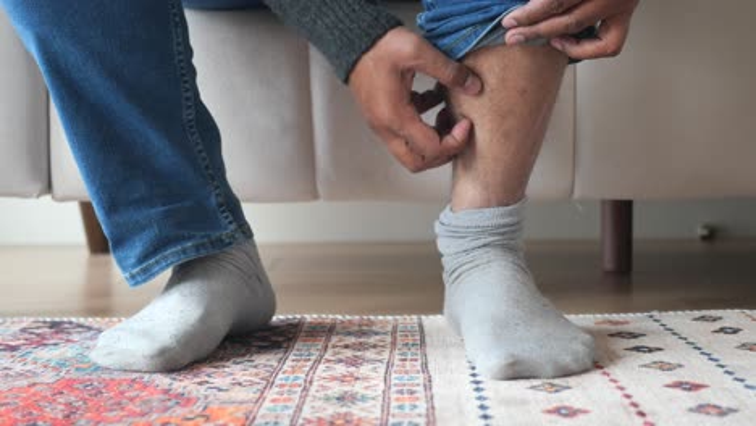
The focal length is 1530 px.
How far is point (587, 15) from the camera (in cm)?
154.5
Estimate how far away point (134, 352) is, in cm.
154.4
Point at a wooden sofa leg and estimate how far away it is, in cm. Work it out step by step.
Pixel: (617, 236)
Edge pixels: (616, 200), (617, 273)
Apparent size = √((617 − 616)² + (273 − 200)²) = 73 px
True size ≈ 11.6 cm
Distance = focal length × true size / apparent size = 1530 × 11.6 / 73 = 243.1 cm
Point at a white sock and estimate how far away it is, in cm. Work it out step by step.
Pixel: (193, 313)
Edge pixels: (100, 365), (264, 271)
Apparent size = √((264 − 100)² + (365 − 271)²) = 189 px
True size ≈ 19.8 cm
Distance = focal length × true size / apparent size = 1530 × 19.8 / 189 = 160.3 cm
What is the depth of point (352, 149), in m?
2.018
